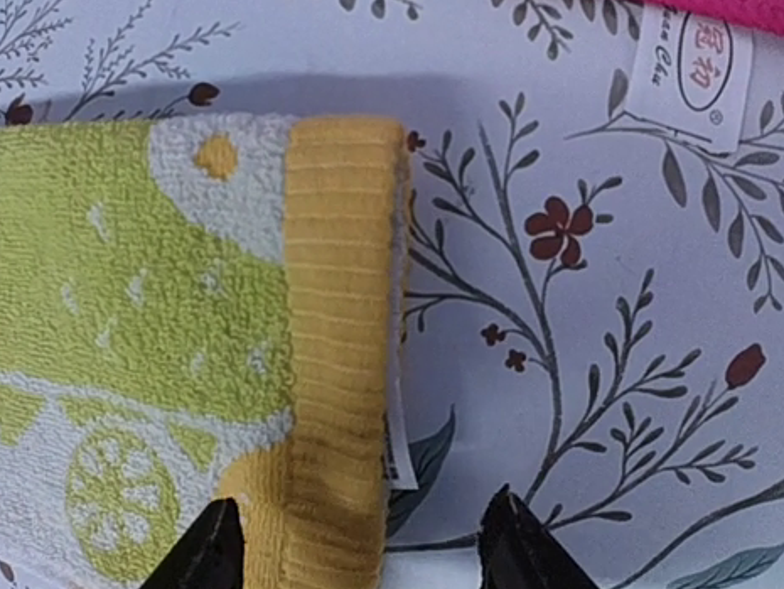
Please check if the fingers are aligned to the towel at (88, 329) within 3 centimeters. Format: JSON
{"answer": false}
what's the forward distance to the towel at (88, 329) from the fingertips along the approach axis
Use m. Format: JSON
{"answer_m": 0.034}
